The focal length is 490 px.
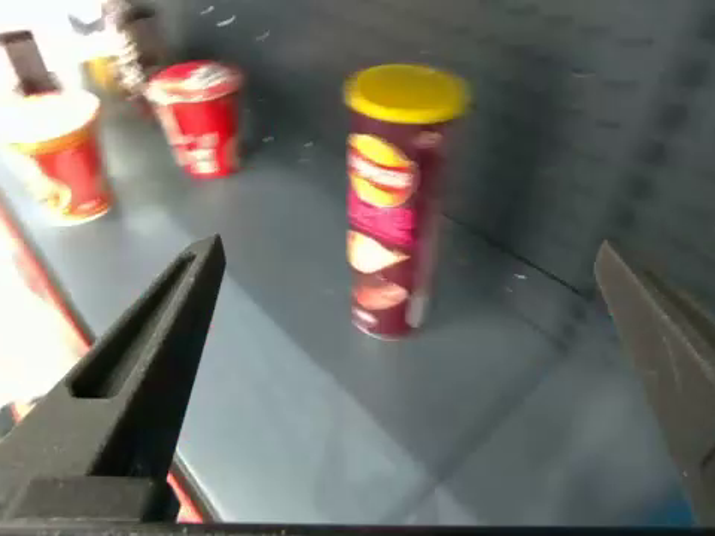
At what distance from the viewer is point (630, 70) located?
0.29 metres

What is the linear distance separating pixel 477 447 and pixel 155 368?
32.2cm

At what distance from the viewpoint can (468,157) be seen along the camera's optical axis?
1.369ft

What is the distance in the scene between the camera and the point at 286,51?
1.776 feet

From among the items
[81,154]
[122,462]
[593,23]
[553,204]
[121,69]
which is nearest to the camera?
[122,462]

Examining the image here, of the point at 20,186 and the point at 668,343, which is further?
the point at 20,186

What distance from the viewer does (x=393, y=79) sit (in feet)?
1.07

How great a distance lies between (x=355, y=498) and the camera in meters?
0.33

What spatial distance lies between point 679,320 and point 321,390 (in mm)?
325

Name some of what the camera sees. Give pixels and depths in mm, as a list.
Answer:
- standing can (396, 194): 333 mm

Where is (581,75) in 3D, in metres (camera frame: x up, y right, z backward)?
(0.129, 0.150, -0.316)

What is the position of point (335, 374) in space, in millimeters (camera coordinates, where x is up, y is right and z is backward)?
(-88, -17, -403)

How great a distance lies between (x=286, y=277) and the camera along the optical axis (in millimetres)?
483

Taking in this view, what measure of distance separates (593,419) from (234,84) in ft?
1.59

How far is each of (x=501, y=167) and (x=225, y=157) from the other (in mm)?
336

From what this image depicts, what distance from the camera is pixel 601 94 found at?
1.026ft

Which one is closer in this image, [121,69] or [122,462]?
[122,462]

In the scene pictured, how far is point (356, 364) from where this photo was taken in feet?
1.34
